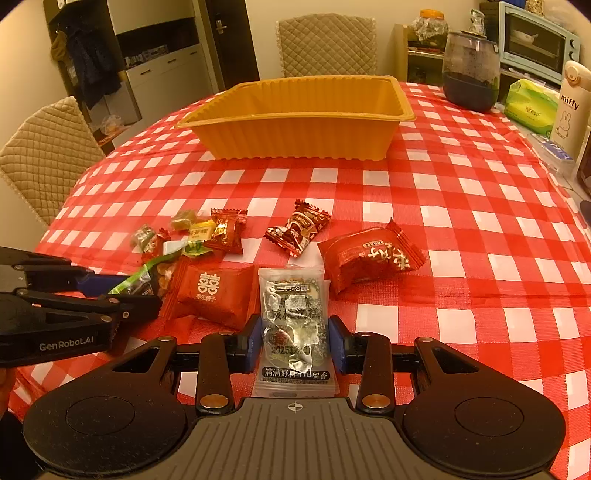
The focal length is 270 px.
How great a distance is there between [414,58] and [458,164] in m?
0.864

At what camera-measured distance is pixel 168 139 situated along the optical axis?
0.443 m

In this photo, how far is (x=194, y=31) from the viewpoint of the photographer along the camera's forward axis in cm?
217.0

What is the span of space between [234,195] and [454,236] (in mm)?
218

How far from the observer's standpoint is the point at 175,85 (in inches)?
85.42

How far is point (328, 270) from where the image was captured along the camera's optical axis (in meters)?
0.184

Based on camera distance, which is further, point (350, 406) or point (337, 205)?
point (337, 205)

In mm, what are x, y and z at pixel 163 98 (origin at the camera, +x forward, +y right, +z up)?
(2075, -1241, 1474)

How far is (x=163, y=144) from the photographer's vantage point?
425 mm

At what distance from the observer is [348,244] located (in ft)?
0.582

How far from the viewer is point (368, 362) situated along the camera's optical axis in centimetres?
7.6

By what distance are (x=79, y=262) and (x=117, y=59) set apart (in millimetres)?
2330

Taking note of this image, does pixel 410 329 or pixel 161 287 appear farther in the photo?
pixel 161 287

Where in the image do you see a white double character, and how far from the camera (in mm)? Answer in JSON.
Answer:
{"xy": [213, 289], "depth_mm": 174}

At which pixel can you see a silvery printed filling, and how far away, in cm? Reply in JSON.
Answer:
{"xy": [293, 321], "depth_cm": 13.5}

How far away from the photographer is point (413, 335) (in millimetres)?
158

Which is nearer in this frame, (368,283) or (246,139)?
(368,283)

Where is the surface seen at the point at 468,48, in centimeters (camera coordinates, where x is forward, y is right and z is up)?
(33.0, 32.6, 38.8)

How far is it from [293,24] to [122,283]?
1236 millimetres
